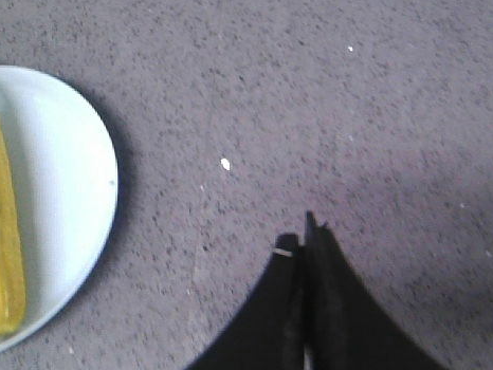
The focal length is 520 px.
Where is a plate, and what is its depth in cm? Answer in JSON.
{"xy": [58, 141], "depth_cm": 34.2}
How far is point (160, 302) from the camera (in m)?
0.309
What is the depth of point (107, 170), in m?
0.326
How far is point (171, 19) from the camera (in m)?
0.380
